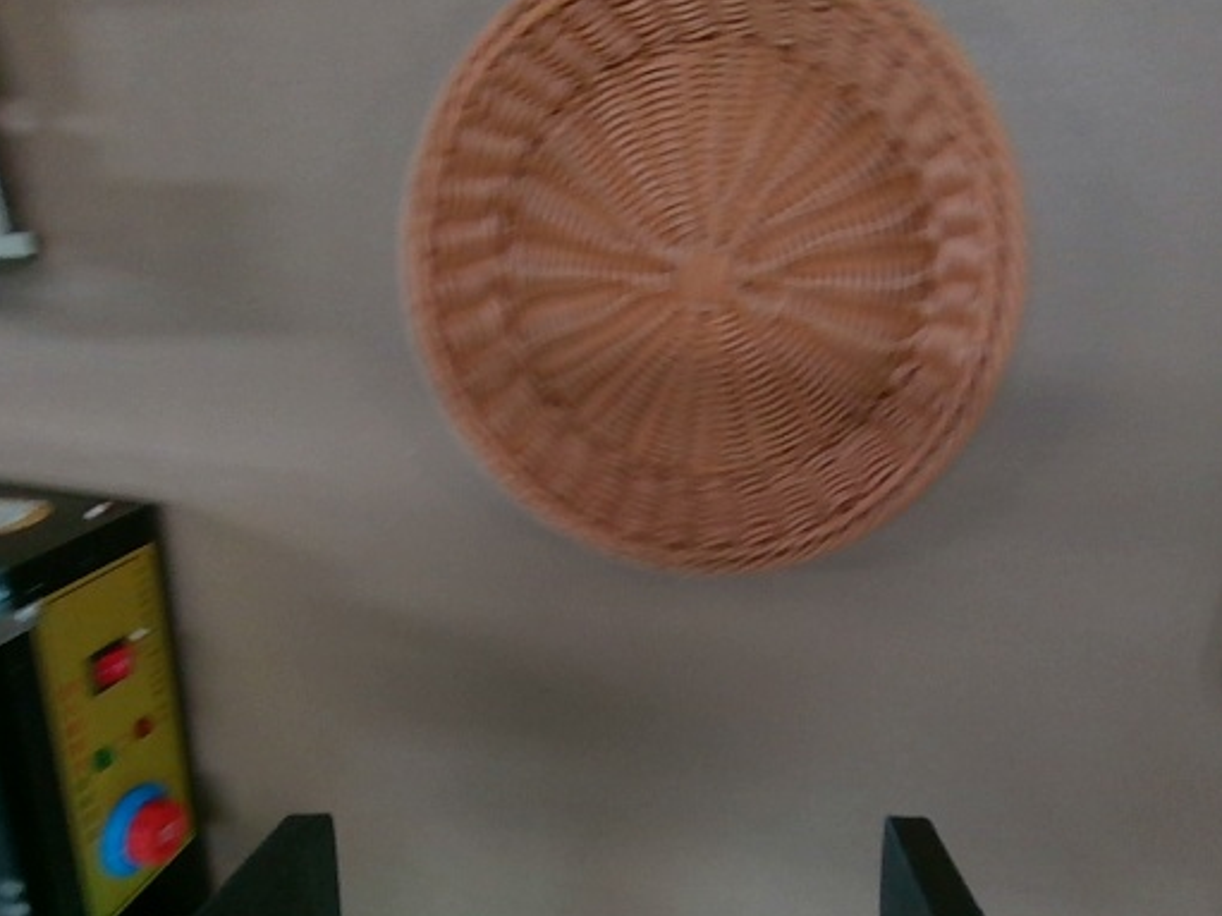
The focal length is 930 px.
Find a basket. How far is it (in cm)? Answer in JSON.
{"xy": [713, 247], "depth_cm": 47.1}
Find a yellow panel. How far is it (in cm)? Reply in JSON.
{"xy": [106, 713], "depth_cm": 55.5}
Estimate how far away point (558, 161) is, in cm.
47.0
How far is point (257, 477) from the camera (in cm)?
57.1
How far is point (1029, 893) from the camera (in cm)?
58.6
